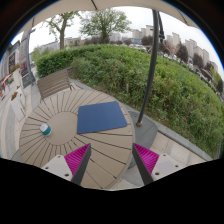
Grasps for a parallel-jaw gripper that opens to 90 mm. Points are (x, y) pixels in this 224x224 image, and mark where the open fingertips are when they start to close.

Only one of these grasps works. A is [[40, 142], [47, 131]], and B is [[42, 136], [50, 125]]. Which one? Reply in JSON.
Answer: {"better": "B", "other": "finger_hits_object"}

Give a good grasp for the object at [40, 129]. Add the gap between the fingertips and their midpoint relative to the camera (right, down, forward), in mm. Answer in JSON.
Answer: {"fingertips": [[42, 135], [49, 124]], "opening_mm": 82, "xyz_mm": [-376, 104, 378]}

